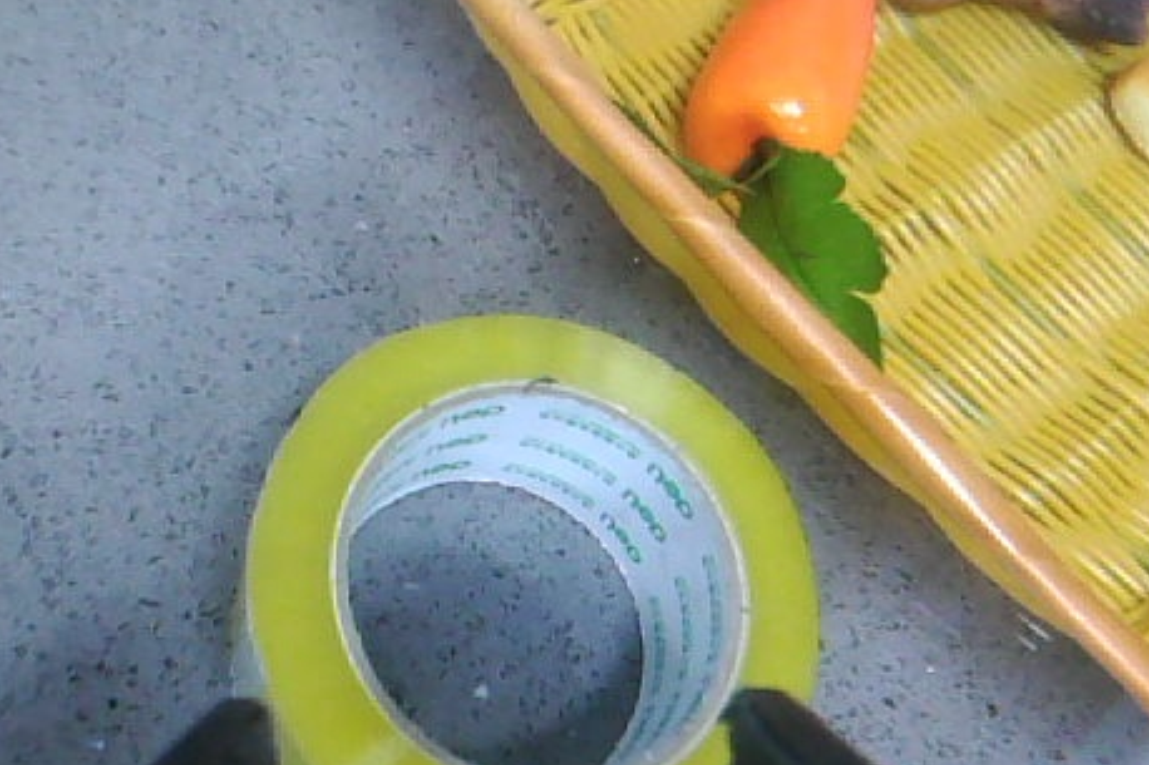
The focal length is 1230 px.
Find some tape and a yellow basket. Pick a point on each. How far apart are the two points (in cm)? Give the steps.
Tape: pixel (545, 407), depth ≈ 24.9 cm
Yellow basket: pixel (1082, 400), depth ≈ 32.7 cm
Offset across the image ≈ 14.4 cm
Depth offset = 32.7 − 24.9 = 7.8 cm
Straight-line distance = √(offset across the image² + depth offset²) = √(14.4² + 7.8²) = 16.4 cm
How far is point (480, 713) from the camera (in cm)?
26.2
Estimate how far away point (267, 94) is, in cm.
29.9
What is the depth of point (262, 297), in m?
0.280
